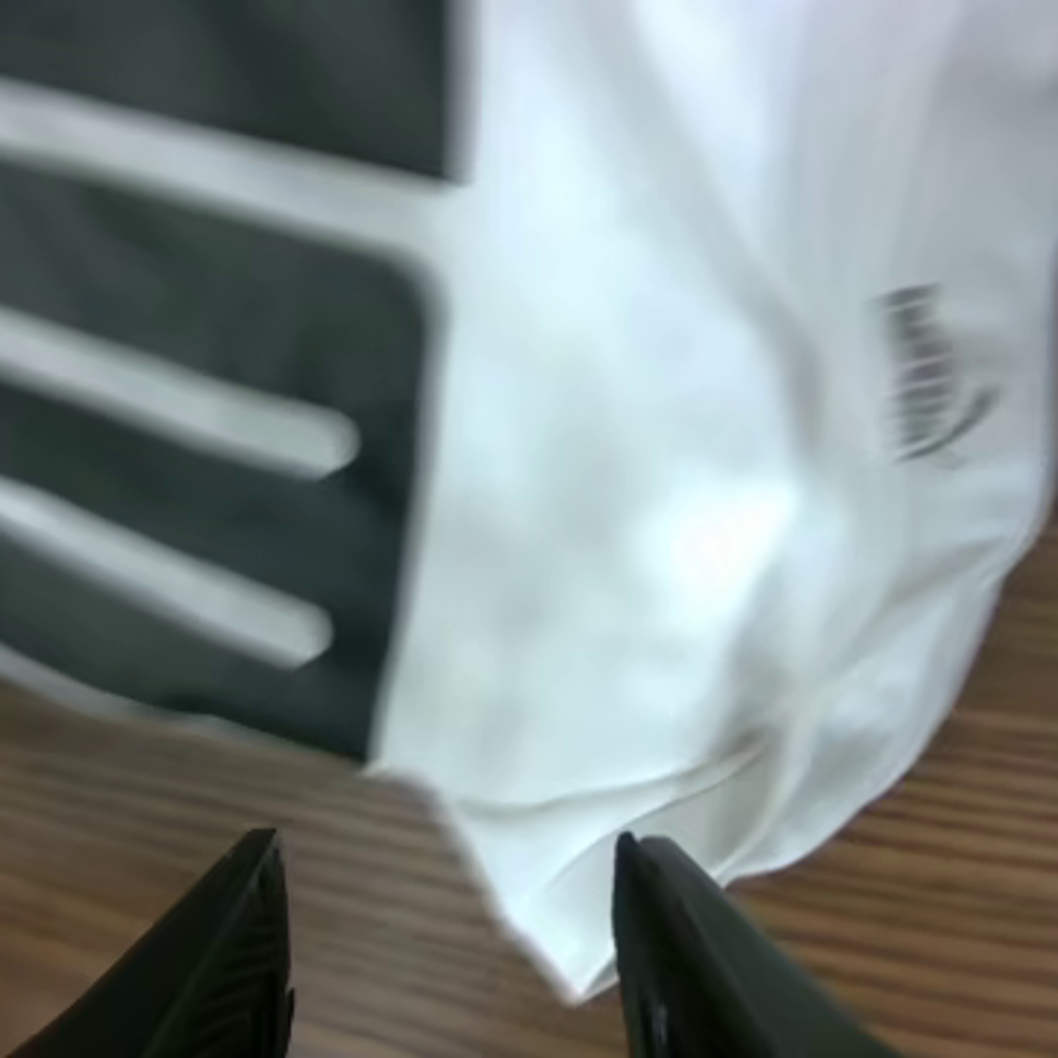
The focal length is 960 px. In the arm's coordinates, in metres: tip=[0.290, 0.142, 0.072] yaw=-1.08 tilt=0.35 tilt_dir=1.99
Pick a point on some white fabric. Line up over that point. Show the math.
White fabric: pixel (706, 571)
Going straight down, the gripper lands at: (636, 558)
Gap right in the picture ≈ 0.011 m
Gap up in the picture ≈ 0.000 m
Picture right, in the arm's axes = (cos(yaw), sin(yaw)) = (cos(-1.08), sin(-1.08)) = (0.471, -0.882)
Picture up, in the arm's axes = (-sin(yaw), cos(yaw)) = (0.882, 0.471)
Move = gap right × picture right + gap up × picture up = 0.011 × (0.471, -0.882) + 0.000 × (0.882, 0.471) = (0.005, -0.010) m
Target = tip + move = (0.290, 0.142) + (0.005, -0.010) = (0.295, 0.132) m
Length of the move = √(0.005² + (-0.010)²) = 0.011 m
Lined up before the move (within 0.02 m)? 0.011 < 0.02, so yes
